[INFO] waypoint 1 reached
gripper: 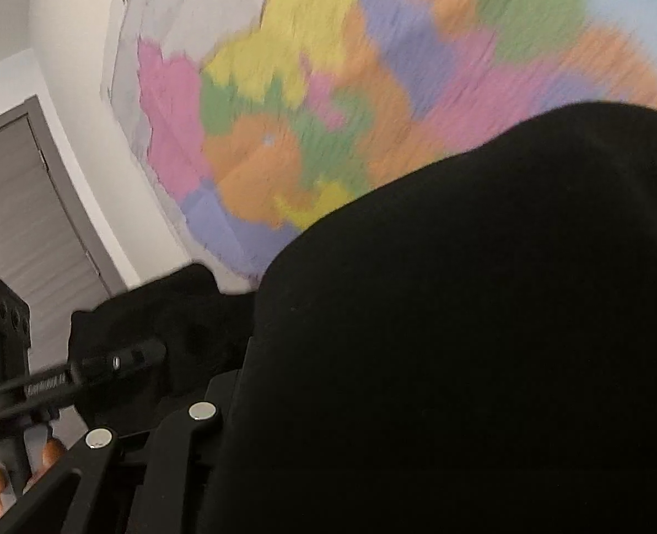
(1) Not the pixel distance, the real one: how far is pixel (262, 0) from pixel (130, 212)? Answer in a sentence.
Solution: The segment joining pixel (262, 0) and pixel (130, 212) has a length of 68 centimetres.
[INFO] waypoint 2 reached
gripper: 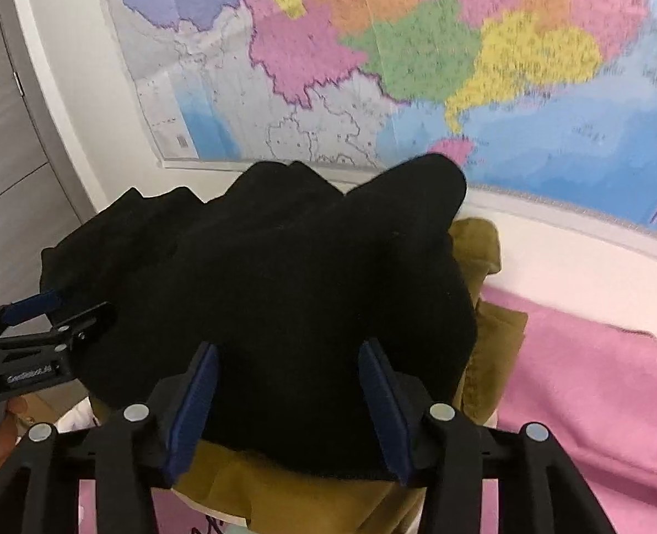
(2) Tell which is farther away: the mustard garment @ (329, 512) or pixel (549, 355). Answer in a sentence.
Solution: Of the mustard garment @ (329, 512) and pixel (549, 355), the one sitting further away is pixel (549, 355).
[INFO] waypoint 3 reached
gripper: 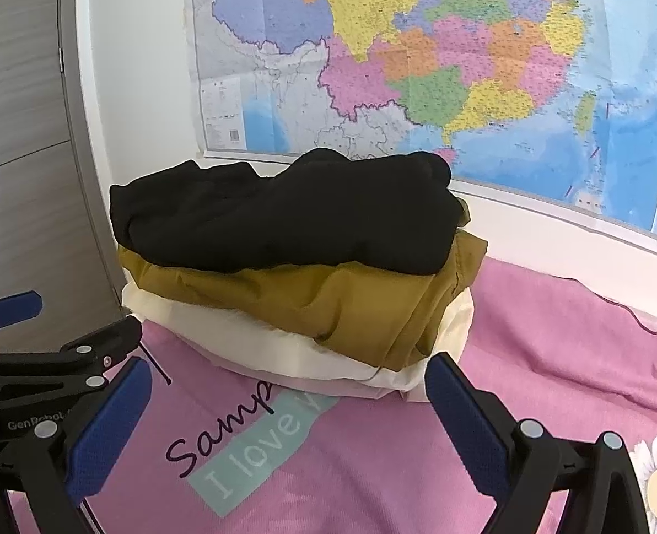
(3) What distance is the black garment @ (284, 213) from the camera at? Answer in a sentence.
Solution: The distance from the camera to the black garment @ (284, 213) is 26 centimetres.
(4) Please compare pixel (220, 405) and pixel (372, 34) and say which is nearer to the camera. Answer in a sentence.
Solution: Between pixel (220, 405) and pixel (372, 34), the one closer to the camera is pixel (220, 405).
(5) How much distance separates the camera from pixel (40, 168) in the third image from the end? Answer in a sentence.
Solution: The distance from the camera to pixel (40, 168) in the third image from the end comes out to 96 centimetres.
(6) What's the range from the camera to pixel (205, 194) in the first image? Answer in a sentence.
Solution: The z-distance from the camera to pixel (205, 194) in the first image is 40 centimetres.
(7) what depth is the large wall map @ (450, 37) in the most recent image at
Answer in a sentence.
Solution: Looking through the camera, the large wall map @ (450, 37) in the most recent image is about 29 centimetres away.
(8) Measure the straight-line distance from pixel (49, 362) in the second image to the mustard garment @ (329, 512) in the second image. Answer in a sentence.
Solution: The direct distance between pixel (49, 362) in the second image and the mustard garment @ (329, 512) in the second image works out to 18 centimetres.
